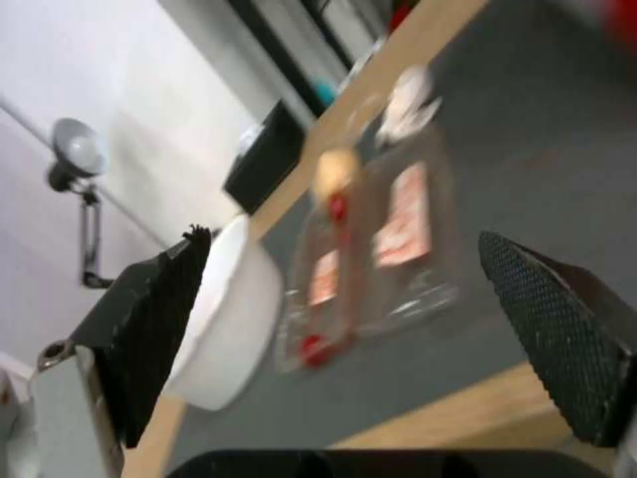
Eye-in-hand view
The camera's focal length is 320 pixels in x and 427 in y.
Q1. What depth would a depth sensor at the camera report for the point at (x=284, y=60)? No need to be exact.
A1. 897 millimetres

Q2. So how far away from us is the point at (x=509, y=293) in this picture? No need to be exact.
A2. 104 millimetres

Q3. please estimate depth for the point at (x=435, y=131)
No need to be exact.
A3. 382 millimetres

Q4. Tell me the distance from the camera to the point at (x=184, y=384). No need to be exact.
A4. 394 millimetres

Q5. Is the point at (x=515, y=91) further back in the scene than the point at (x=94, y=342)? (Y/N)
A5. Y

